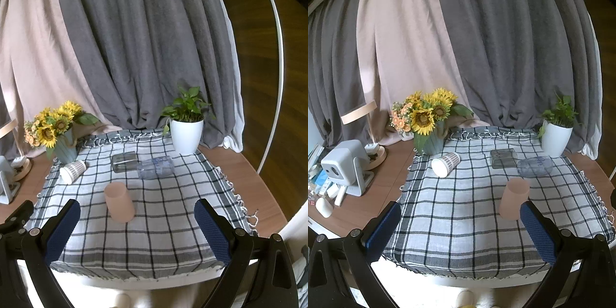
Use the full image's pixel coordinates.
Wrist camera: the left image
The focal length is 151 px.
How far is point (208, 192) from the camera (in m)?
0.435
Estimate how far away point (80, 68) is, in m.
0.604
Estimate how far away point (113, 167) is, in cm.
56.8
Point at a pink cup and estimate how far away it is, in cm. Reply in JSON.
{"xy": [119, 202], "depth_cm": 35.2}
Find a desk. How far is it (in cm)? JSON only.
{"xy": [256, 176], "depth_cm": 44.9}
